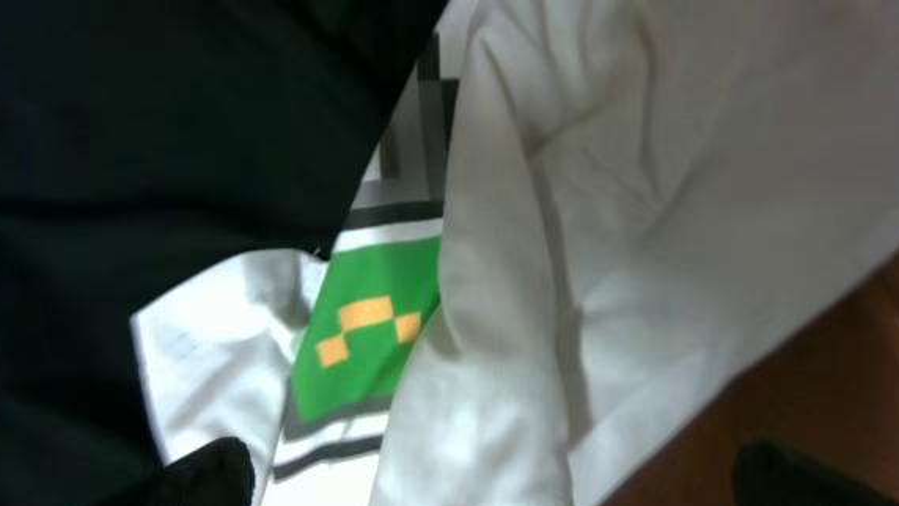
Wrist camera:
Determine if the end effector, advanced 80 mm along its pointing direction, would still be short of the white cloth seen at <709, 150>. Reply YES or NO.
YES
Horizontally speaking, is the black garment seen at <189, 112> right of the tool tip? Reply YES or NO.
NO
If the end effector should aim straight at the white cloth seen at <709, 150>, what in-plane move is needed (mm)?
right by 77 mm, up by 35 mm
How much do I need to move up or down, in my own frame, to center the gripper on the black garment seen at <189, 112> (mm)?
up by 50 mm
Robot, how far forward along the tool axis is the black garment seen at <189, 112> from your fingertips (mm)?
96 mm
